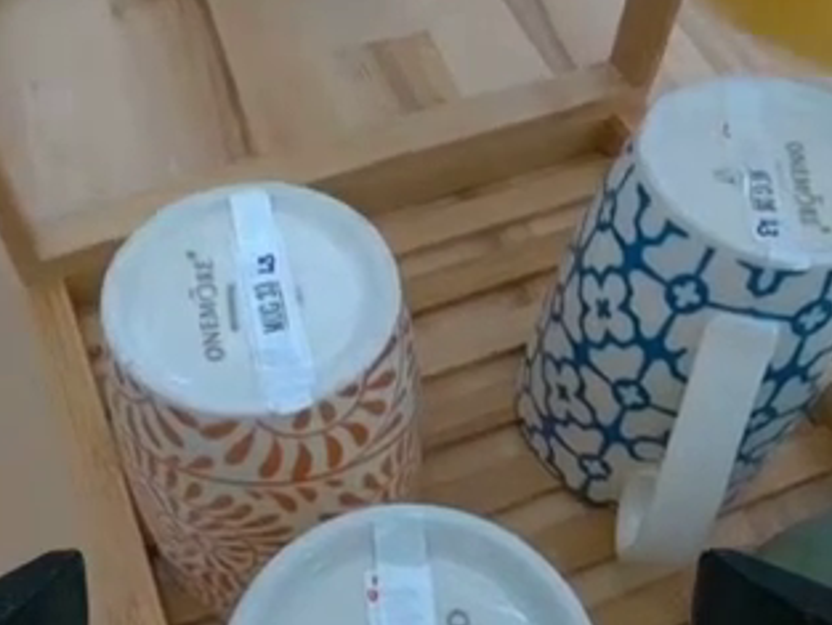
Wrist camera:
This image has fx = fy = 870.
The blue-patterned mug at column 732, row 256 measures 0.07 m across.
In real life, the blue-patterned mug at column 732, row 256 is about 0.12 m long.
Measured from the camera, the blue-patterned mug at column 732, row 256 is 0.19 m away.
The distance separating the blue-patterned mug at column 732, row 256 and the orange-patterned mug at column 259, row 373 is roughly 0.11 m.
